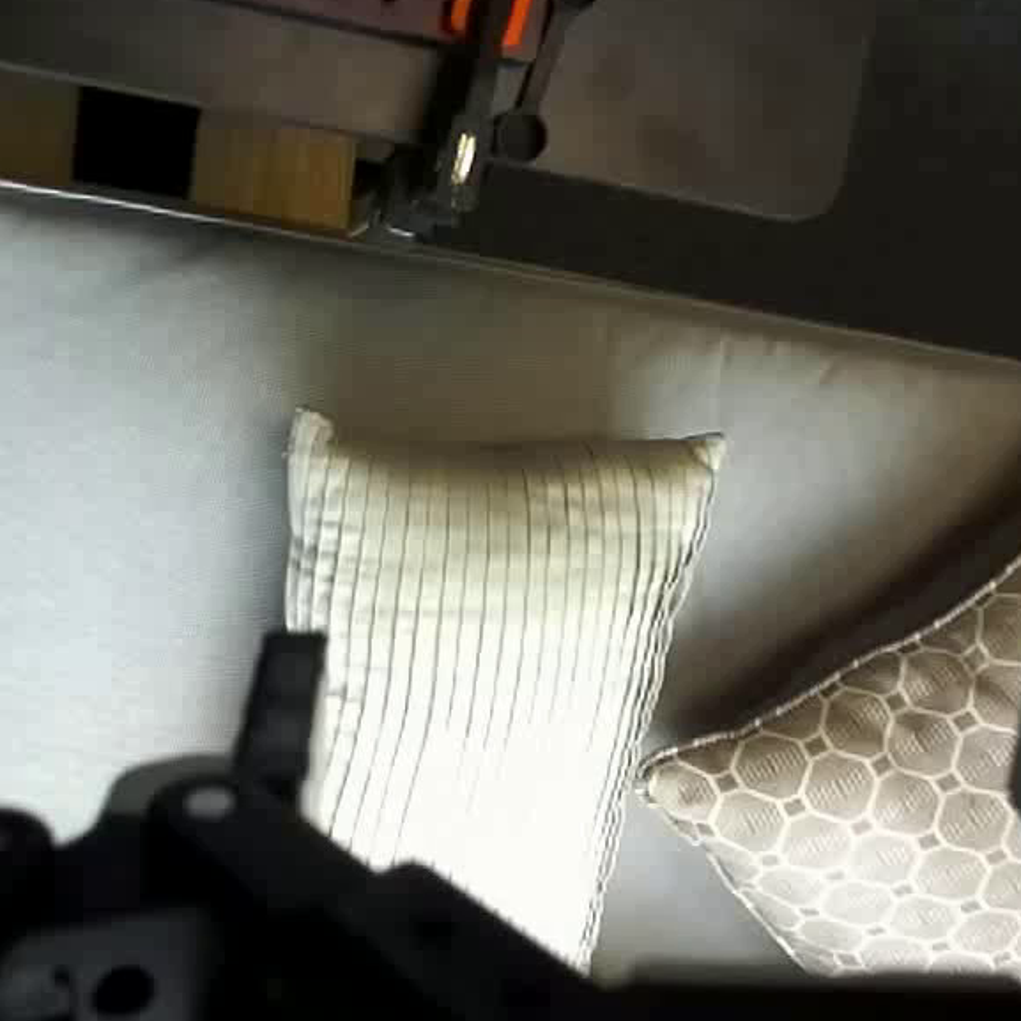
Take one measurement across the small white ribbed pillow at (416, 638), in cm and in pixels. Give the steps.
Real size ≈ 24.1 cm
Opposite edges: (287, 604), (651, 702)
Size in pixels = sqrt((651 - 287)^2 + (702 - 604)^2) = 377 px
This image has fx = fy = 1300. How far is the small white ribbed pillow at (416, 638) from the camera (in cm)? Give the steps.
Distance from the camera = focal length * real size / size in pixels = 1300 * 24.1 / 377 = 83.1 cm
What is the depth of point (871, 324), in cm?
147.1
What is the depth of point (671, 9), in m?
0.869
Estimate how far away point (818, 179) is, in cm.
92.0
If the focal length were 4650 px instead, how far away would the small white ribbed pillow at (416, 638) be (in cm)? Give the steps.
Distance from the camera = focal length * real size / size in pixels = 4650 * 24.1 / 377 = 297.3 cm
